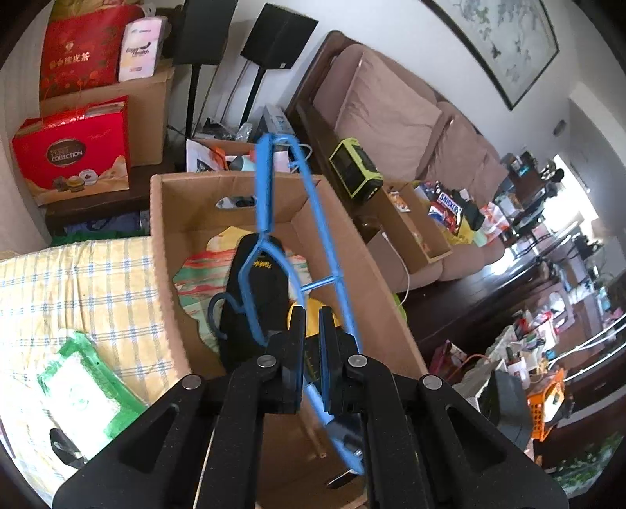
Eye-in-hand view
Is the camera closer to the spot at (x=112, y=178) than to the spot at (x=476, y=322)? Yes
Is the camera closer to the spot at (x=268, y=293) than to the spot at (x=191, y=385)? No
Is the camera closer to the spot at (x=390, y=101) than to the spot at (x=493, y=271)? Yes
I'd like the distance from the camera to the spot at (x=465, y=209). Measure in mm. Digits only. 1144
